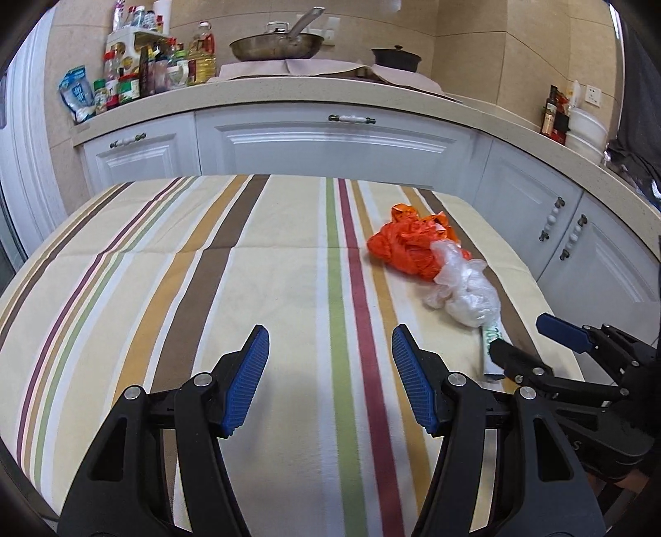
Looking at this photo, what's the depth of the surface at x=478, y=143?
63.7 cm
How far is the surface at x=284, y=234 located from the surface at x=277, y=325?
12.2 cm
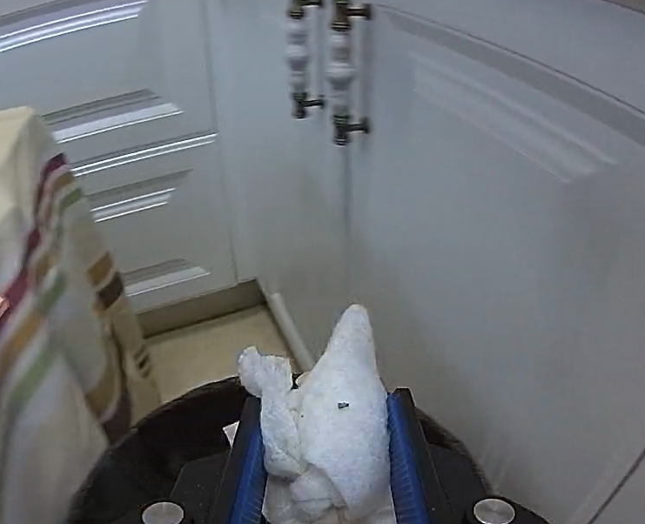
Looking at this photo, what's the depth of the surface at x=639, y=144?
19.1 cm
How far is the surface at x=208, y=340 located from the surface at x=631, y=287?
90.3 cm
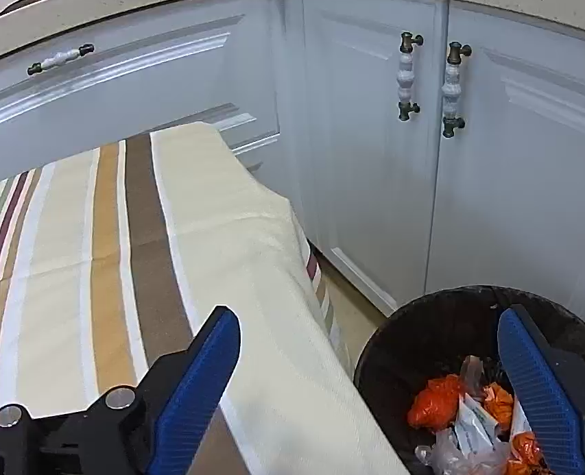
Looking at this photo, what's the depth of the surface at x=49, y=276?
27.7 cm
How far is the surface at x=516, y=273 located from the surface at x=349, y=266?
47.3 cm
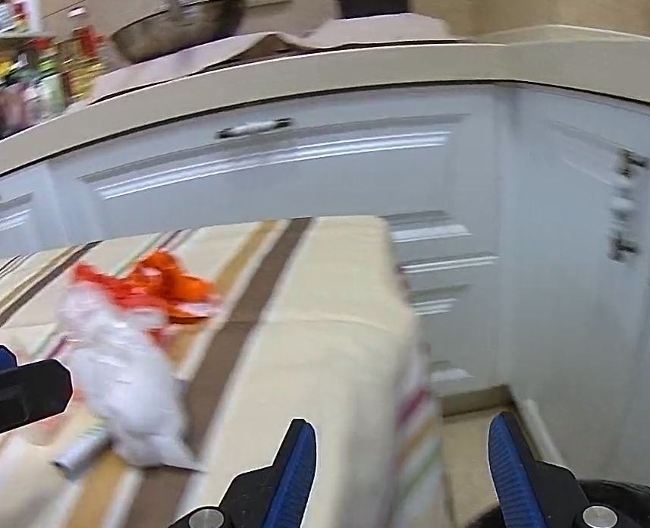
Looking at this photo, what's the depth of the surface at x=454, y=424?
98.1 cm
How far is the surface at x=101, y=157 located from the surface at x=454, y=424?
91.3 cm
